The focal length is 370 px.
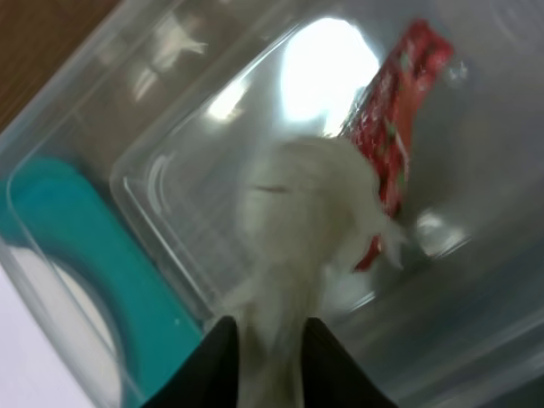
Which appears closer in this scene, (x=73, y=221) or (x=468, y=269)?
(x=468, y=269)

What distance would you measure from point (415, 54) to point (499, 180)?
87 mm

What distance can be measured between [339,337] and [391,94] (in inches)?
5.95

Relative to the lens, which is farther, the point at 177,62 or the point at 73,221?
the point at 73,221

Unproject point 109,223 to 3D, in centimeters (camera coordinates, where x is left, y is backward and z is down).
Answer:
(11.6, -26.0, 1.4)

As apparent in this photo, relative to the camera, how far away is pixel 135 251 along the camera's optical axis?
258mm

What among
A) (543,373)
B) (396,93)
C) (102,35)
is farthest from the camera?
(102,35)

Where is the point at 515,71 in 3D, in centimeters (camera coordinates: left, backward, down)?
(-13.4, -20.1, -7.3)

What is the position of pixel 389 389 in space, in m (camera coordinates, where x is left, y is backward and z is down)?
(-0.075, -0.234, 0.118)

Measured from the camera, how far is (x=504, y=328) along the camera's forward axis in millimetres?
216

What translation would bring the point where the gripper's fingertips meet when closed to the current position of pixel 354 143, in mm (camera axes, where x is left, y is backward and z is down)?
(-45, -104, -67)

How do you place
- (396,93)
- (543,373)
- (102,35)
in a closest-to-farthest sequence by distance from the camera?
(396,93), (543,373), (102,35)

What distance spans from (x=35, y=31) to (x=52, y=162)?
0.318 ft

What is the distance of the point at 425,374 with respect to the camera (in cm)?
22.8

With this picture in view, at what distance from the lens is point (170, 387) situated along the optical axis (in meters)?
0.060

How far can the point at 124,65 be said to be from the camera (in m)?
0.252

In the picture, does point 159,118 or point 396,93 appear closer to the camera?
point 396,93

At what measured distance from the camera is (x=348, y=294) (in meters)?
0.233

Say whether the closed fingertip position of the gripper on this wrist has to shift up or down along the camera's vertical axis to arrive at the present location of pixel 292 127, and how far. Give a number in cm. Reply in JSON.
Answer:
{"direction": "up", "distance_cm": 8.2}

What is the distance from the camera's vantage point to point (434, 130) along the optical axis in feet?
0.698

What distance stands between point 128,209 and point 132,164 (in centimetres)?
3.1

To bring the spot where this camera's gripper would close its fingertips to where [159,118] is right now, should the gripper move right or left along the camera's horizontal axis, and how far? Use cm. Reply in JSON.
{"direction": "left", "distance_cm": 7.4}

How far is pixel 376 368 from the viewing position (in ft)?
0.767

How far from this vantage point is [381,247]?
224 mm

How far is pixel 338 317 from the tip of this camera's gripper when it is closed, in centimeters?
15.2

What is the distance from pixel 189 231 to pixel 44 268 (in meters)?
0.107

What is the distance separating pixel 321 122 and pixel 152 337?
19.1 centimetres
